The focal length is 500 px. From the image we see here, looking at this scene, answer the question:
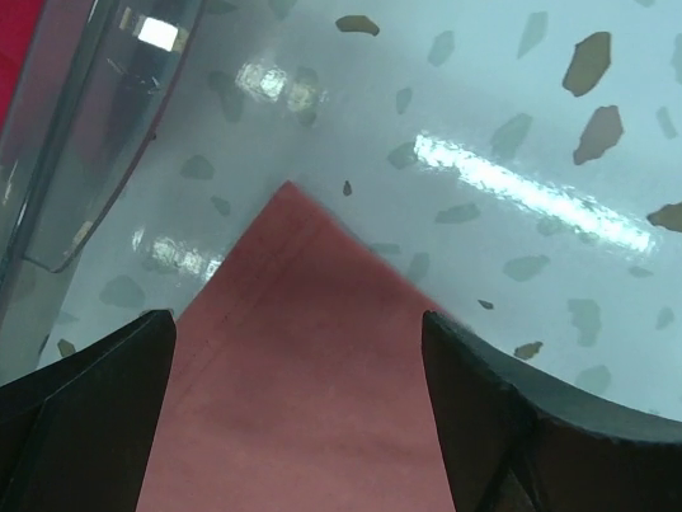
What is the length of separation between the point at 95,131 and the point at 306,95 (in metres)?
0.09

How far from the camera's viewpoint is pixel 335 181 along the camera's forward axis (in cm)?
17.3

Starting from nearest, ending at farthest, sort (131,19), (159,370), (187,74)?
(131,19)
(159,370)
(187,74)

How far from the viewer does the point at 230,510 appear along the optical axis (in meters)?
0.21

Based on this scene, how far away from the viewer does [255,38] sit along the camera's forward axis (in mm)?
163

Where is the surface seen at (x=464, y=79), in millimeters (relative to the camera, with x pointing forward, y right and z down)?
(162, 40, -58)

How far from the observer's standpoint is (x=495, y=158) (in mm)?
167

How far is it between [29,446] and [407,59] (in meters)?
0.15

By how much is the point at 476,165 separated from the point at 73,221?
4.98 inches

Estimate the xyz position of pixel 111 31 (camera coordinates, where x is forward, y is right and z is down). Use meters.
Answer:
(0.080, -0.039, -0.038)

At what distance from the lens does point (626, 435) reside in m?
0.06

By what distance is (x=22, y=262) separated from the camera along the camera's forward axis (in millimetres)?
90

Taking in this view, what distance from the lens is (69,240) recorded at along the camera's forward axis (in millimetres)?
90

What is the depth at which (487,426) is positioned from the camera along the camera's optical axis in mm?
95

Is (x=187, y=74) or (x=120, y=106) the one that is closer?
(x=120, y=106)

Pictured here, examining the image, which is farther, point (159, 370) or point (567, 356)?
point (567, 356)

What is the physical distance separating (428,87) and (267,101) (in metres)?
0.06

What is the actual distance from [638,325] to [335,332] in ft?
0.35

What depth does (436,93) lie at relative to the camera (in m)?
0.16

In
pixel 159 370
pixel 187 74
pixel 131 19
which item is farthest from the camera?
pixel 187 74

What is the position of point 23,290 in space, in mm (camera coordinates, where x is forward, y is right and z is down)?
(95, -63, 7)

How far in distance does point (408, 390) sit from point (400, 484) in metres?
0.04
